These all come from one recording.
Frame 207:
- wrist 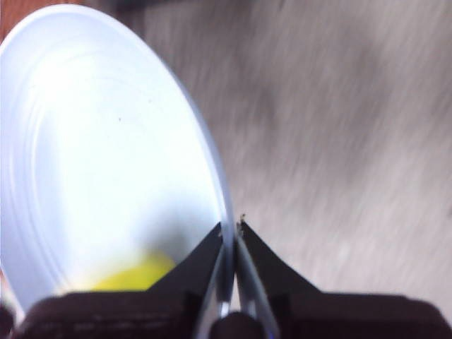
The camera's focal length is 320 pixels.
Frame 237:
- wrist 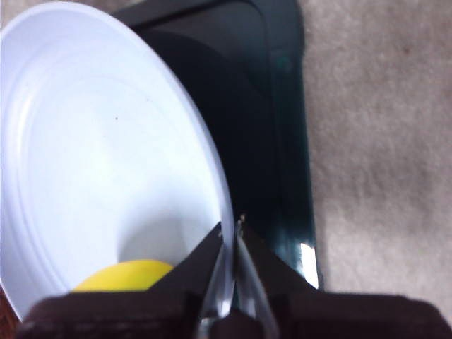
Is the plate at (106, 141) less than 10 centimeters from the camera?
No.

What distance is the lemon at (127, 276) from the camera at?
Estimated at 15.9 centimeters.

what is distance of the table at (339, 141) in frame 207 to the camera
Roughly 20.6 centimeters from the viewpoint.

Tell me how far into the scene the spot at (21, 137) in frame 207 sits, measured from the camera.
Roughly 20.2 centimeters from the viewpoint.

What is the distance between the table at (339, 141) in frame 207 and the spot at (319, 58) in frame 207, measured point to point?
It's about 5.6 centimeters.

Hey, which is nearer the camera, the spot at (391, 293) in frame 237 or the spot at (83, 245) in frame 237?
The spot at (391, 293) in frame 237.

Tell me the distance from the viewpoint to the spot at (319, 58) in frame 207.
Maybe 20.9 centimeters.

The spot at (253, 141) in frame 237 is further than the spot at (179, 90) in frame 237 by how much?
By about 2.5 centimeters.

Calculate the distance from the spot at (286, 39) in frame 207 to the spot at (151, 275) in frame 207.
The distance is about 17.3 centimeters.

